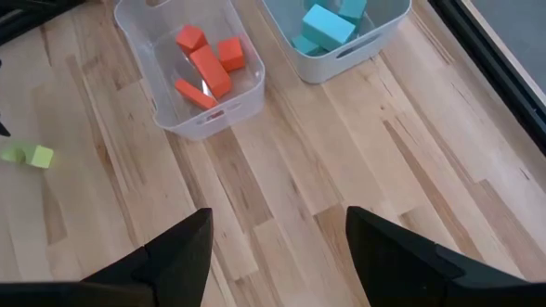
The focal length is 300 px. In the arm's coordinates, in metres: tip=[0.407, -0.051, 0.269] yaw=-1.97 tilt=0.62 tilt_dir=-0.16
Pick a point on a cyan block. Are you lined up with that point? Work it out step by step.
Cyan block: at (328, 29)
Going straight down, the gripper lands at: (301, 235)
Gap right in the picture ~ 0.043 m
Gap up in the picture ~ 0.250 m
Picture right, in the arm's axes = (cos(yaw), sin(yaw)) = (cos(-1.97), sin(-1.97)) = (-0.389, -0.921)
Picture up, in the arm's axes = (-sin(yaw), cos(yaw)) = (0.921, -0.389)
Move = gap right * picture right + gap up * picture up = 0.043 * (-0.389, -0.921) + 0.250 * (0.921, -0.389) = (0.214, -0.137) m
Target = tip + move = (0.407, -0.051) + (0.214, -0.137) = (0.621, -0.188) m
Length of the move = sqrt(0.214**2 + (-0.137)**2) = 0.254 m
Lined up (within 0.02 m)? 0.254 >= 0.02, so no
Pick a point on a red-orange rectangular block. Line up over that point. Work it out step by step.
Red-orange rectangular block: at (216, 78)
Going straight down, the gripper lands at: (301, 235)
Gap right in the picture ~ -0.101 m
Gap up in the picture ~ 0.201 m
Picture right, in the arm's axes = (cos(yaw), sin(yaw)) = (cos(-1.97), sin(-1.97)) = (-0.389, -0.921)
Picture up, in the arm's axes = (-sin(yaw), cos(yaw)) = (0.921, -0.389)
Move = gap right * picture right + gap up * picture up = -0.101 * (-0.389, -0.921) + 0.201 * (0.921, -0.389) = (0.224, 0.015) m
Target = tip + move = (0.407, -0.051) + (0.224, 0.015) = (0.631, -0.036) m
Length of the move = sqrt(0.224**2 + 0.015**2) = 0.225 m
Lined up to begin with (within 0.02 m)? 0.225 >= 0.02, so no
